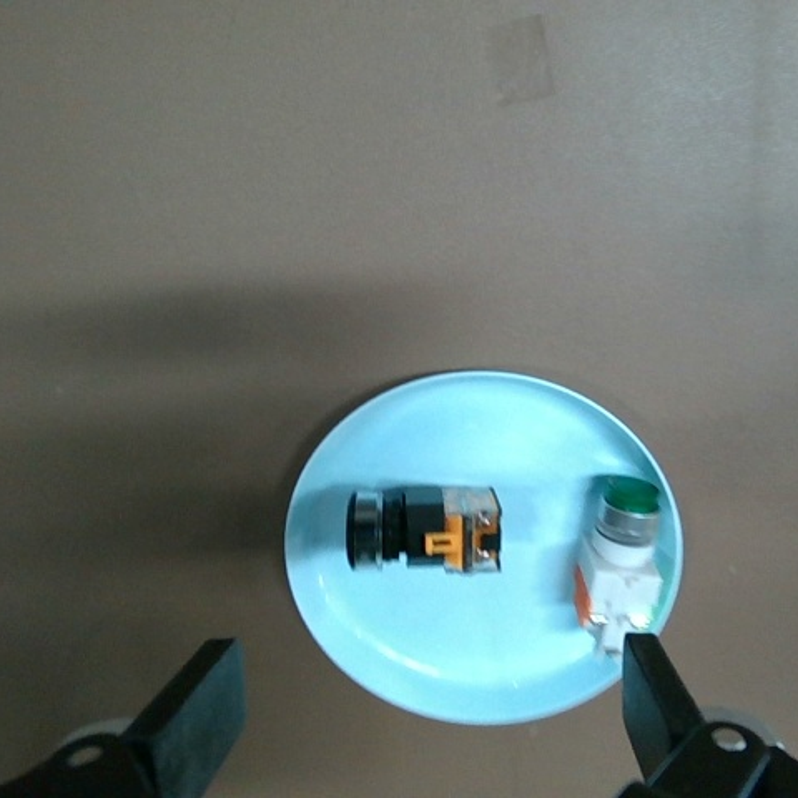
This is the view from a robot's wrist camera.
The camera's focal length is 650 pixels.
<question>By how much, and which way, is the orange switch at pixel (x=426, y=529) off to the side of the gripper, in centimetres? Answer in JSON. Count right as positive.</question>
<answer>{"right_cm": -1.2}</answer>
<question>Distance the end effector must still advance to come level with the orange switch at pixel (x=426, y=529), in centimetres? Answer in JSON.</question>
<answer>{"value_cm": 11.3}</answer>
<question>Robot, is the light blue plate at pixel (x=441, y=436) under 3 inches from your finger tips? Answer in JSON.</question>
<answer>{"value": false}</answer>
